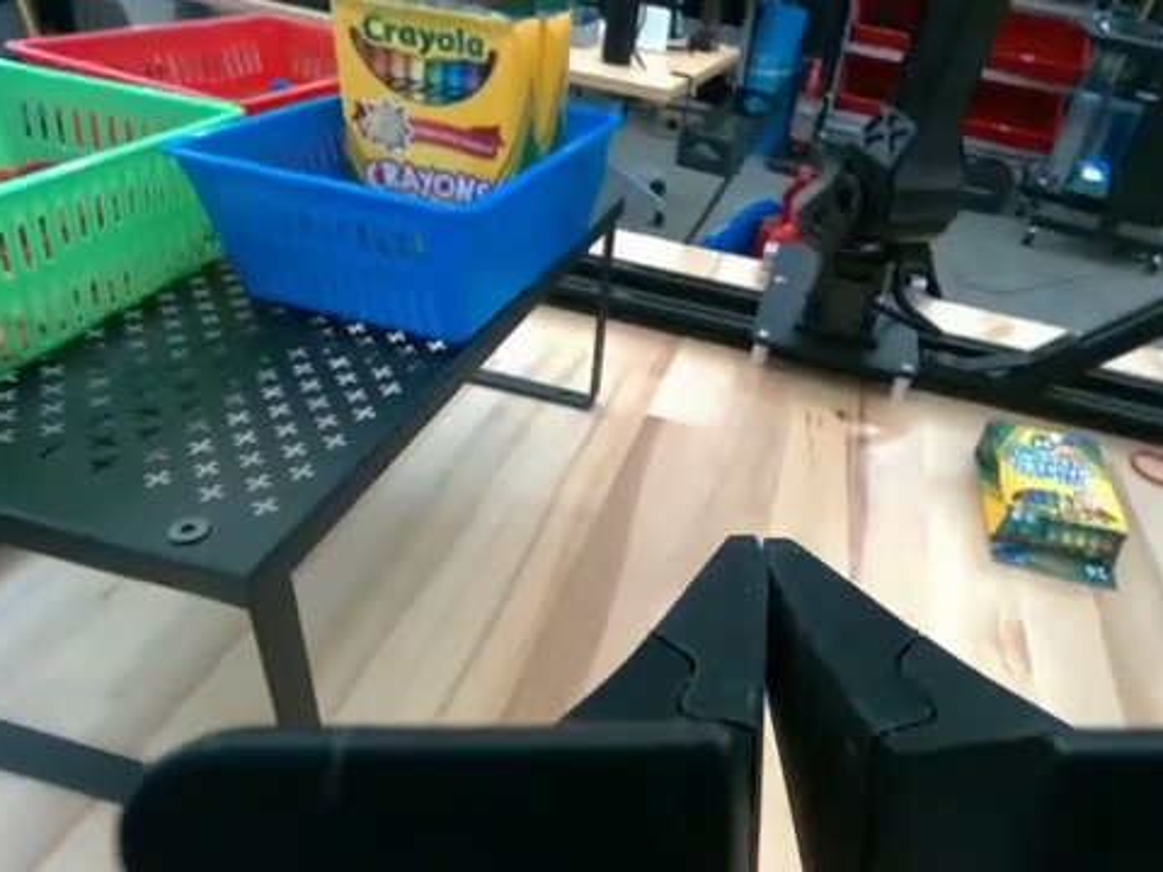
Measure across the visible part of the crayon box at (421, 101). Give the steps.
Physical size ~ 8.6 cm
Edge pixels: (342, 101), (563, 101)
Size in the image = 563 - 342 = 221 px
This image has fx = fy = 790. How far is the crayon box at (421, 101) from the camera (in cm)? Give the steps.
Depth = focal length * physical size / size in the image = 790 * 8.6 / 221 = 30.7 cm
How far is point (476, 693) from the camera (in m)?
0.326
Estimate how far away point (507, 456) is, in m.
0.459
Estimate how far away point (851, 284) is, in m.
0.564
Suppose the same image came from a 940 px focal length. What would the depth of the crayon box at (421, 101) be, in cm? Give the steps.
Depth = focal length * physical size / size in the image = 940 * 8.6 / 221 = 36.6 cm
